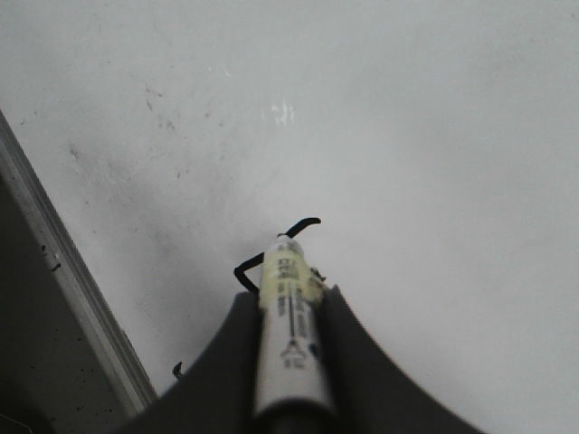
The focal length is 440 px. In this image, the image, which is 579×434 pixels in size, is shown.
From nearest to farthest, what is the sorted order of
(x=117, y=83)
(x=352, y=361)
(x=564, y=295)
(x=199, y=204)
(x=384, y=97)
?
(x=352, y=361)
(x=564, y=295)
(x=384, y=97)
(x=199, y=204)
(x=117, y=83)

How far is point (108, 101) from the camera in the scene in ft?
0.773

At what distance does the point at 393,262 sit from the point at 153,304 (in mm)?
120

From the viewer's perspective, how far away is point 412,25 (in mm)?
175

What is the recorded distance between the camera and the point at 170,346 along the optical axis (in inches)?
8.39

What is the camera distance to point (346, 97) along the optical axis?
0.605 ft

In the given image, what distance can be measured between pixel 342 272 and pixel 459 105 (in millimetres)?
79

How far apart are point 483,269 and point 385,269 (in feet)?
0.116

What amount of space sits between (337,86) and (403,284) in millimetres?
85

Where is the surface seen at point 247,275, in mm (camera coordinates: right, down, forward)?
(-21, 31, 199)

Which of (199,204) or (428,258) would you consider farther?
(199,204)

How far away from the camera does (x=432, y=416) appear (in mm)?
65

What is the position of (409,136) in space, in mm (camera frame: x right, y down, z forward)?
(46, -28, 174)

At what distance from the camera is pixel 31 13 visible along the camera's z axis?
263mm

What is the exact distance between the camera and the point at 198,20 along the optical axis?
216 mm

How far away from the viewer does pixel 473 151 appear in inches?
6.47

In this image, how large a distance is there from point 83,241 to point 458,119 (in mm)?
194

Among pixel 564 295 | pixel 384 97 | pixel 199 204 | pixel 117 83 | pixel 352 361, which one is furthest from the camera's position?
pixel 117 83

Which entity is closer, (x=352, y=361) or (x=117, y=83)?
(x=352, y=361)

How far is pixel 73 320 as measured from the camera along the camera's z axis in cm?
23.2

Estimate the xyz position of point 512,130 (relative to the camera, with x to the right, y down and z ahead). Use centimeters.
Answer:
(7.9, -2.7, 16.0)

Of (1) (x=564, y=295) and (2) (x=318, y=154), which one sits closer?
(1) (x=564, y=295)

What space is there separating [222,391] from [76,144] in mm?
212
